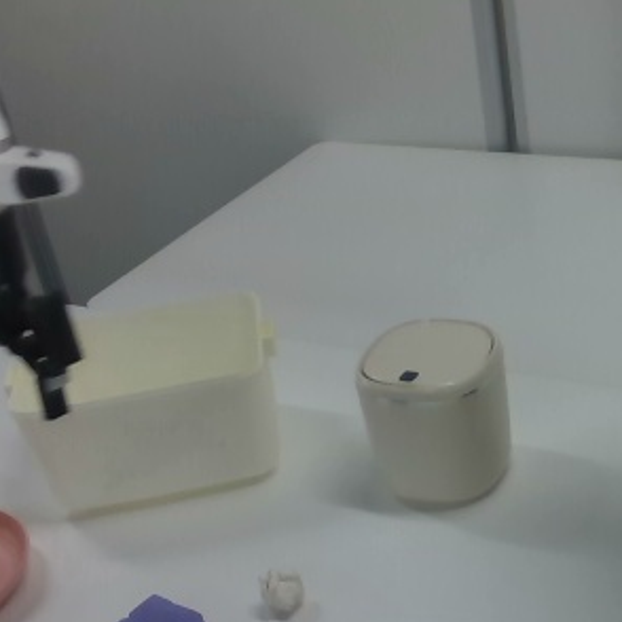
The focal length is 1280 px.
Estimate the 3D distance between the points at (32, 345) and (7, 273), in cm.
5.9
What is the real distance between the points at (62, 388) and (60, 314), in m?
0.063
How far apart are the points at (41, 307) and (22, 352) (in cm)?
4.6
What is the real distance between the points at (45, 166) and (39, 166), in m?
0.005
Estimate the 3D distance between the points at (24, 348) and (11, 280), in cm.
5.3
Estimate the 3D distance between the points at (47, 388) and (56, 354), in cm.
4.0
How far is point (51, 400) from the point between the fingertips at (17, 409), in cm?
5.3
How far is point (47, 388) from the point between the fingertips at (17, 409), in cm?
5.7
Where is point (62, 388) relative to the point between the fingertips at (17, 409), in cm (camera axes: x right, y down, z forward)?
4.8, -1.6, -3.5
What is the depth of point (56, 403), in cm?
101.6
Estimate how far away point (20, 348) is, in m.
0.996
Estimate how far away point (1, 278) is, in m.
0.978
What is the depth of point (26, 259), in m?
1.001
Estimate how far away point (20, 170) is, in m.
0.954
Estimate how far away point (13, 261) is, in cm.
98.5
